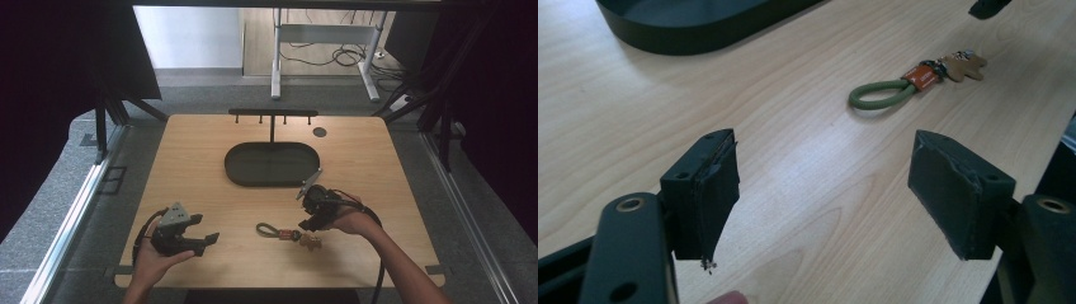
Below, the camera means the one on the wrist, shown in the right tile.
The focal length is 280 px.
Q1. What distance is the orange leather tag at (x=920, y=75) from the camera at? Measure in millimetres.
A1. 259 millimetres

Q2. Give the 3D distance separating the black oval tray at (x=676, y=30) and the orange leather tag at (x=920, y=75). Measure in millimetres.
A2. 221 millimetres

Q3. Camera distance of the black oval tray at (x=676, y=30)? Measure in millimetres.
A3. 230 millimetres

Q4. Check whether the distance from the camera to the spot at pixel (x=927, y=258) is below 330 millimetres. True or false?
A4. true

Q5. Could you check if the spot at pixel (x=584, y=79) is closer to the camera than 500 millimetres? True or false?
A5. true

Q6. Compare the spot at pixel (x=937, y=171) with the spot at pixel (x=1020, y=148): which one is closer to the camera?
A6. the spot at pixel (x=937, y=171)

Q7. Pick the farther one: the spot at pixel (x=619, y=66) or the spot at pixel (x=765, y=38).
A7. the spot at pixel (x=765, y=38)

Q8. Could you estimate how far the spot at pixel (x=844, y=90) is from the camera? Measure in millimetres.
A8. 253 millimetres

